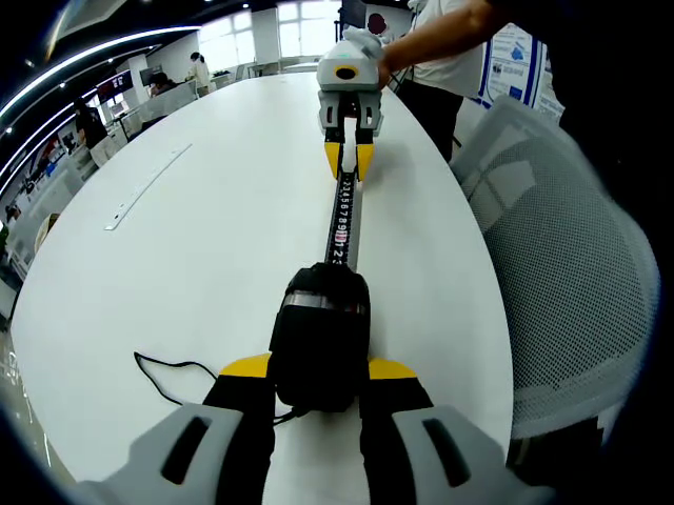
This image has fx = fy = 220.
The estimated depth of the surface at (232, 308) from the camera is 18.2 cm.
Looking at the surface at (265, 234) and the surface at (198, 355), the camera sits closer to the surface at (198, 355).
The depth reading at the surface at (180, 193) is 29.7 cm.
